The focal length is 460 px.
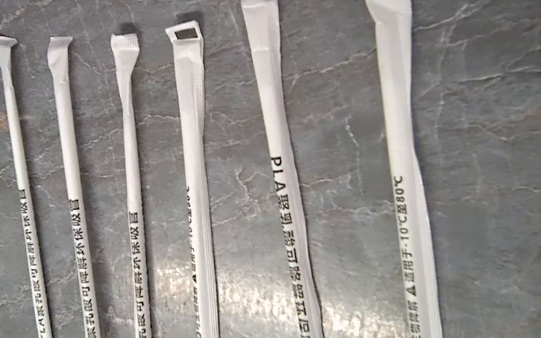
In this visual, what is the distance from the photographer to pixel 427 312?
19.7 centimetres

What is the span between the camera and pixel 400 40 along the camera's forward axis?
17.7 centimetres

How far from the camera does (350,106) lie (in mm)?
192

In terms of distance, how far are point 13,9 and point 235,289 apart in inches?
7.15

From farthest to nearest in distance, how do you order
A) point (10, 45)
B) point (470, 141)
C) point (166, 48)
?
point (10, 45) → point (166, 48) → point (470, 141)

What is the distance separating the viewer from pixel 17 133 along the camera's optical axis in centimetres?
23.8

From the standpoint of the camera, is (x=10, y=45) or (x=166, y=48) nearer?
(x=166, y=48)

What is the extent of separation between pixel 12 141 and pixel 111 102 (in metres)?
0.068

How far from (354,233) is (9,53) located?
196 millimetres

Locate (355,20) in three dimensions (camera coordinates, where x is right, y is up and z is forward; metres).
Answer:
(0.031, 0.053, 0.185)

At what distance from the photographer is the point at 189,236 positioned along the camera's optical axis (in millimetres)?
220

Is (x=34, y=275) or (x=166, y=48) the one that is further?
(x=34, y=275)

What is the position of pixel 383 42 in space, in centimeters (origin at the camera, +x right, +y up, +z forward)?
(4.0, 4.3, 17.9)

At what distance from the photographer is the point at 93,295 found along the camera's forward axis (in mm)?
242

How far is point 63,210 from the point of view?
24.6cm

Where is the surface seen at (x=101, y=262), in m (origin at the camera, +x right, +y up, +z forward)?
(-0.094, -0.048, 0.245)

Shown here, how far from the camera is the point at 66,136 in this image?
8.87 inches

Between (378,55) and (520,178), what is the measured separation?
0.207 feet

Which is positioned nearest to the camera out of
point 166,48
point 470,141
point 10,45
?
point 470,141

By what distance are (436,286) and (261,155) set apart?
0.275ft

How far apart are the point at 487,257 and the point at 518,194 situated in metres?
0.025

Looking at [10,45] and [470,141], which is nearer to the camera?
[470,141]

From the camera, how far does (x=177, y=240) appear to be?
0.228 meters
